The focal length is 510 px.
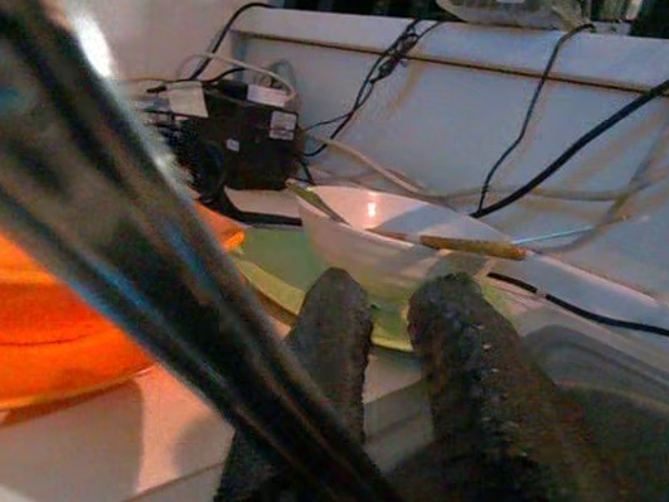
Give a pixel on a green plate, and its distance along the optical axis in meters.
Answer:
(279, 274), 0.374 meters

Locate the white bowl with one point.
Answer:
(393, 225)

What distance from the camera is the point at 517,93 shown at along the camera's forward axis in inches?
17.94

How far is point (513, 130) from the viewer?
45.9 cm

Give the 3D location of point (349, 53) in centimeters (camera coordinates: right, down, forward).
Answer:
(1.9, -24.2, 61.4)

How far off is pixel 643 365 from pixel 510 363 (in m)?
0.355

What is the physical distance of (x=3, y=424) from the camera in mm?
193

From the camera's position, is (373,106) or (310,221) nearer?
(310,221)

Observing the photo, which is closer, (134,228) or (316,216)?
(134,228)

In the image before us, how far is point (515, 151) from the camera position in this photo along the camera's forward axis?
0.458 m

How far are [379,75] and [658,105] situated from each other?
296 mm

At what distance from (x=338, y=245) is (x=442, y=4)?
286mm

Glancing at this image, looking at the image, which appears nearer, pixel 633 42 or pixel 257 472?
pixel 257 472

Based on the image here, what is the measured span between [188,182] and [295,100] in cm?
20.1

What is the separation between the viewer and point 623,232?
0.401 m

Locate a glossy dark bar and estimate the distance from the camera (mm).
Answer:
(122, 235), 47 mm

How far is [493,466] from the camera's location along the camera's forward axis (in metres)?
0.057

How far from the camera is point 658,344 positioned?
1.261ft

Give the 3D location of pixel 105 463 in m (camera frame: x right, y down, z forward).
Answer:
(-0.084, 0.078, 0.185)

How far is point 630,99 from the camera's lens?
15.22 inches
